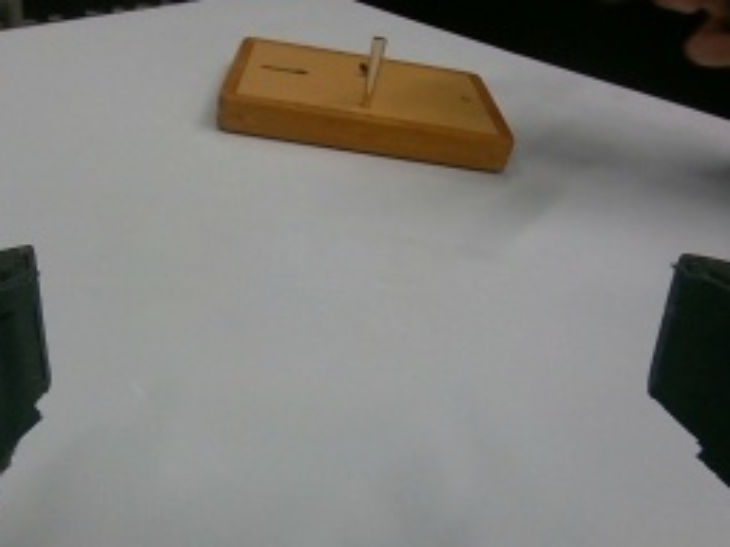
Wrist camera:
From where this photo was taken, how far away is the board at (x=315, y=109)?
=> It's about 13.3 in away.
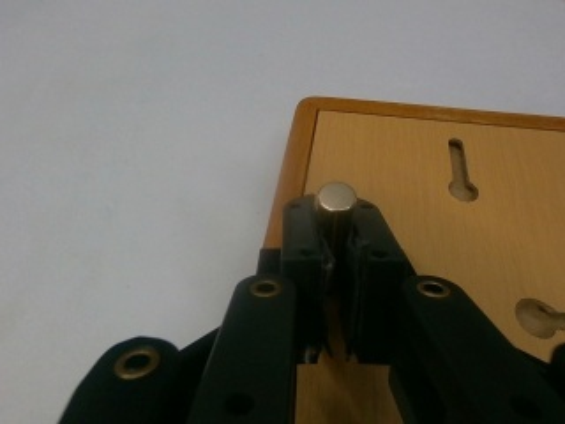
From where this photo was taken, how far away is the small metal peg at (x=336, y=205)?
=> It's about 3.5 in away.
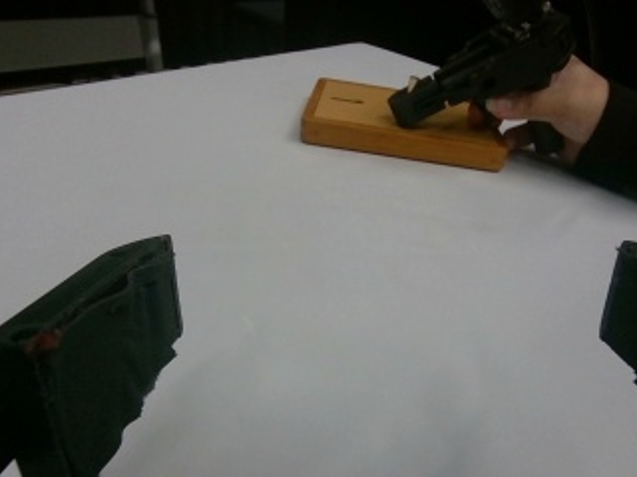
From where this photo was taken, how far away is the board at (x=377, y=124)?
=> It's about 13.8 in away.
